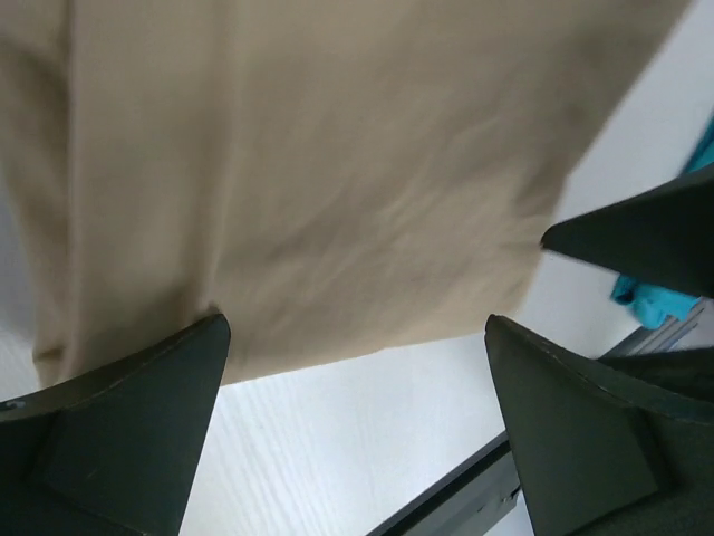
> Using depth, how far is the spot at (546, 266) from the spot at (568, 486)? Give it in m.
0.268 metres
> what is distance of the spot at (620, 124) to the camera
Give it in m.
0.308 metres
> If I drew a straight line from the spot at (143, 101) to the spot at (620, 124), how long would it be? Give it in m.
0.325 metres
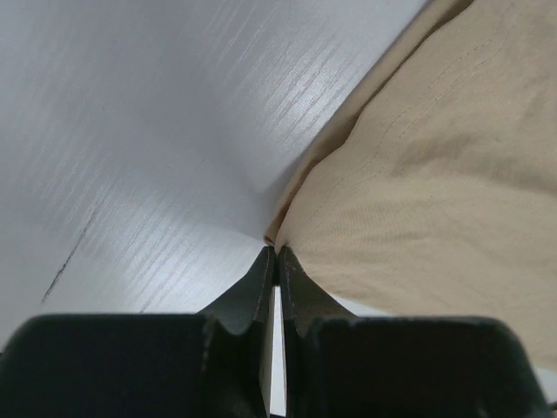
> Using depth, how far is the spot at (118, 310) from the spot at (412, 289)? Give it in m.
0.150 metres
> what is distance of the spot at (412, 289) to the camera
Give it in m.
0.184 metres
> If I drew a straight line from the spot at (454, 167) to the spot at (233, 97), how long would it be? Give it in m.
0.095 metres
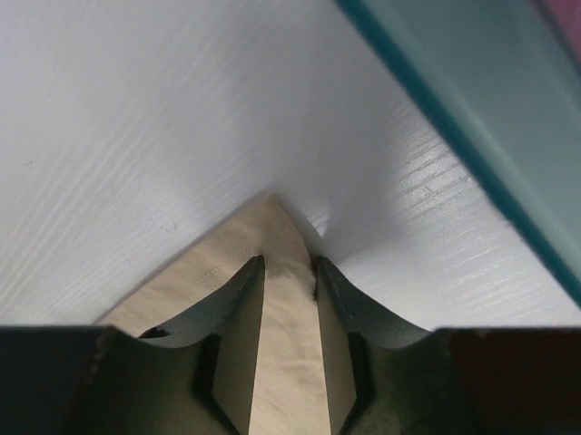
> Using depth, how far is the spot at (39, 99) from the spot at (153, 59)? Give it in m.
0.058 metres
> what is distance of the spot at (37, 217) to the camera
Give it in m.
0.181 metres
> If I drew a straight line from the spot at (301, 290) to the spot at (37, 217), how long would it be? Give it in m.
0.140 metres
